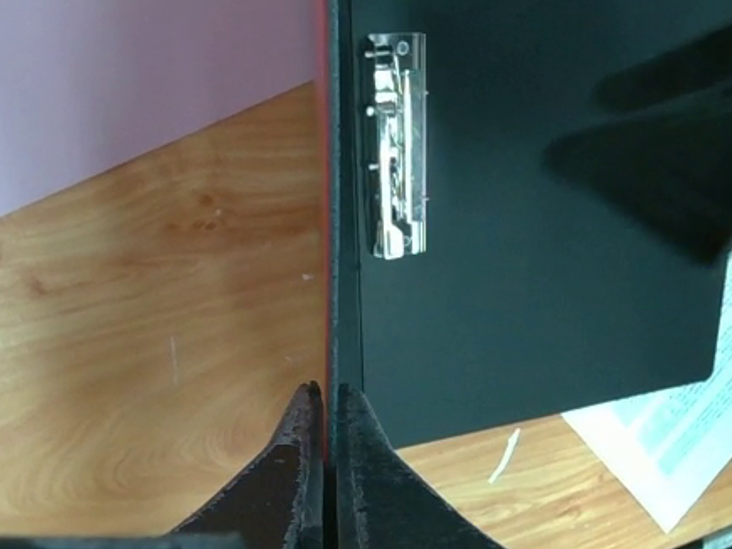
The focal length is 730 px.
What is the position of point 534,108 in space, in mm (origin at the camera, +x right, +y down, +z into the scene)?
(81, -80, 363)

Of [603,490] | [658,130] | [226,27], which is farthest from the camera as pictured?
[603,490]

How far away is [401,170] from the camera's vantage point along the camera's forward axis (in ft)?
1.097

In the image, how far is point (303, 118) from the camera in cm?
32.2

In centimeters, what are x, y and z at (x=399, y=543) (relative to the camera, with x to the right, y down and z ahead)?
(0.3, 2.8, 7.3)

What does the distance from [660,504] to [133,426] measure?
0.336m

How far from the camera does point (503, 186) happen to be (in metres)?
0.365

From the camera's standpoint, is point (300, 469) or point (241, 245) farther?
point (241, 245)

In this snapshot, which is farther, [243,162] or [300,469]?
[243,162]

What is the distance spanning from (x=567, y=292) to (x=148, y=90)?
0.235 metres

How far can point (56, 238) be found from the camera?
29.1 centimetres

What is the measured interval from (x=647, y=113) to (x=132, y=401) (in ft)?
0.781

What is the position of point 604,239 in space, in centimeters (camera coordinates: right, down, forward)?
(12.7, -1.8, 39.5)

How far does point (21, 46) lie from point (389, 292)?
0.612 ft

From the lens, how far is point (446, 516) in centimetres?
8.4

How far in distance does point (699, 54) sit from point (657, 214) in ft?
0.228

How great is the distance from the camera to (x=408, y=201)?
0.338 metres

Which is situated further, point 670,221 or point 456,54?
point 456,54

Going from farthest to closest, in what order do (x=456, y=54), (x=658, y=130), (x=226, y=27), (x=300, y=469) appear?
1. (x=456, y=54)
2. (x=226, y=27)
3. (x=658, y=130)
4. (x=300, y=469)

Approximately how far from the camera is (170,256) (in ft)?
1.021

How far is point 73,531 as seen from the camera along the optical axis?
317mm

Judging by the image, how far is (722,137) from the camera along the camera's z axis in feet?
0.802
